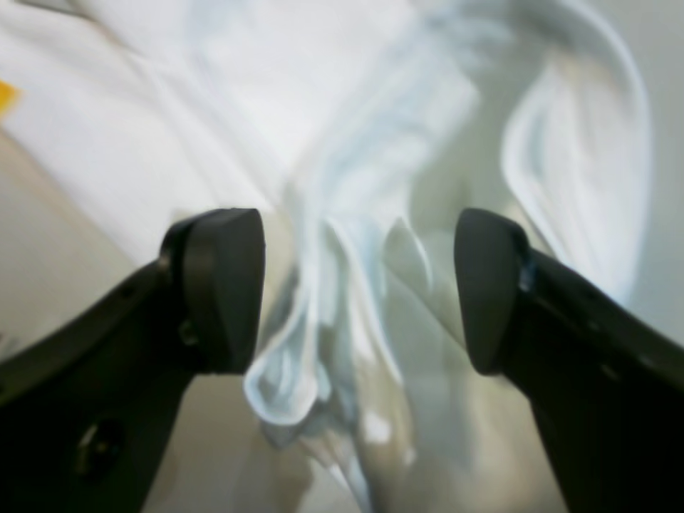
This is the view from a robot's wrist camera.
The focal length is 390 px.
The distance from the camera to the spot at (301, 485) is 182 mm.
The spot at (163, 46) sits 170 mm from the camera.
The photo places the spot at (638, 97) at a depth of 161 mm.
